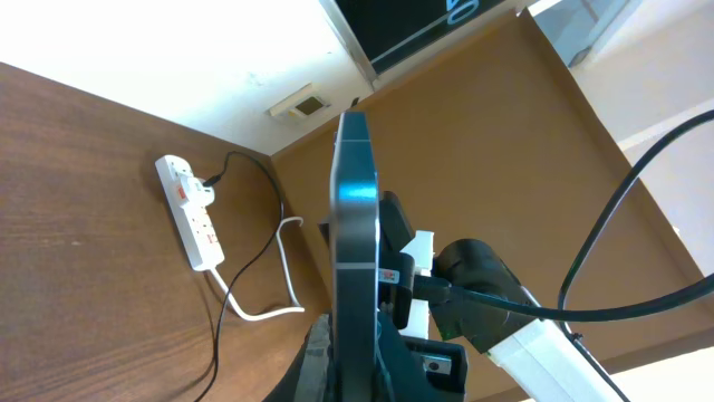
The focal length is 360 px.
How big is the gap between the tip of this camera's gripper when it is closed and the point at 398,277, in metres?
0.099

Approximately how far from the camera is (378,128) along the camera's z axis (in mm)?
966

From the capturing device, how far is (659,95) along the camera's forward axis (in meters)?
1.156

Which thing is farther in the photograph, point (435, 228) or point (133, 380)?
point (435, 228)

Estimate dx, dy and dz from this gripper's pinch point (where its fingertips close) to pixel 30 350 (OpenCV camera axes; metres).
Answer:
(-0.309, 0.107, 0.245)

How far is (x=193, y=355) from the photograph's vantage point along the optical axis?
505 millimetres

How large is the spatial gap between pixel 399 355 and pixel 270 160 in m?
1.053

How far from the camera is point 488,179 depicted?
2.841 ft

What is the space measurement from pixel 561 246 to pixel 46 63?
97.1 centimetres

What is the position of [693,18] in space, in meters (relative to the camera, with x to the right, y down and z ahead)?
(1.074, -0.587, 1.152)

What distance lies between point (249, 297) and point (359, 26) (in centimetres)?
58.2

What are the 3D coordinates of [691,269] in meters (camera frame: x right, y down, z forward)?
(0.664, 0.135, 0.714)

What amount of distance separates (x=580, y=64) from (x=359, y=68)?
888mm

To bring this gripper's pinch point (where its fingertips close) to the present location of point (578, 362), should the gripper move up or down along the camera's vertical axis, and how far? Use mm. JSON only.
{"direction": "down", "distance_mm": 94}

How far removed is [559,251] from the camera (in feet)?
2.638

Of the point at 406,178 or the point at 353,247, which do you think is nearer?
the point at 353,247

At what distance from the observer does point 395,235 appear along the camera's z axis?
282 mm

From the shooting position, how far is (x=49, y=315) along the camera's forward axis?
1.208 ft

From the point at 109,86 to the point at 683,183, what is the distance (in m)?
1.397

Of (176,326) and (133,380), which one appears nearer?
(133,380)

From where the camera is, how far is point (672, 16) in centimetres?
116.5

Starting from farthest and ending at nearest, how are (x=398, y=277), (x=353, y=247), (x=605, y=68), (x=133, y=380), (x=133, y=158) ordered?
(x=605, y=68), (x=133, y=158), (x=133, y=380), (x=398, y=277), (x=353, y=247)

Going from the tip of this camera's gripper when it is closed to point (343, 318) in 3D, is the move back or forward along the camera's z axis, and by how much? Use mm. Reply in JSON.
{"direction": "back", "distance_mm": 24}

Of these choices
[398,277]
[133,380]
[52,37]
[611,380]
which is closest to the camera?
[398,277]

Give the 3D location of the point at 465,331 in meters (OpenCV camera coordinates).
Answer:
(0.081, 0.097, 0.272)

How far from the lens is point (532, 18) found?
2.821 ft

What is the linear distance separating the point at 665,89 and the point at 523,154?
0.721m
